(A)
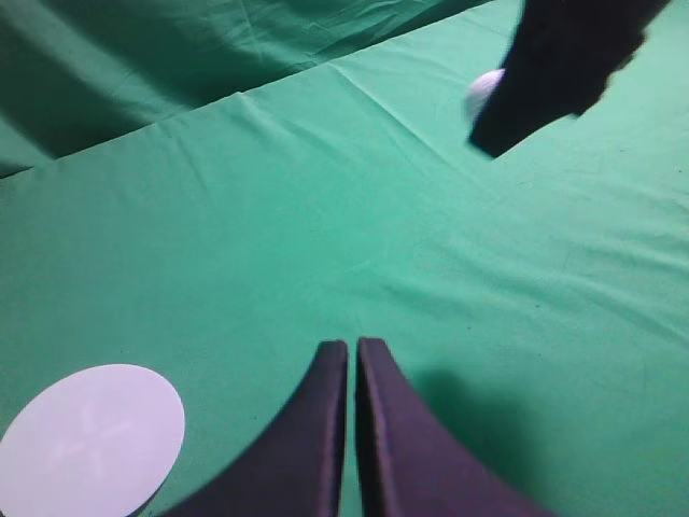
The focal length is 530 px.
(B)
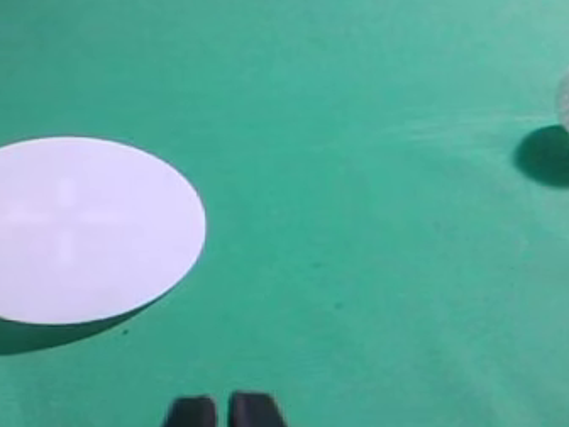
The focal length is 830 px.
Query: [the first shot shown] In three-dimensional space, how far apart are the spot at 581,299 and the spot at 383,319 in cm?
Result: 14.5 cm.
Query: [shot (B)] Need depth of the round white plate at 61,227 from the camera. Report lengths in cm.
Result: 34.3 cm.
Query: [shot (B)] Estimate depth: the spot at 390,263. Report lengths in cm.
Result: 33.4 cm.
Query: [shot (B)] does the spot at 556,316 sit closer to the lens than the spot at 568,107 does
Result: Yes.
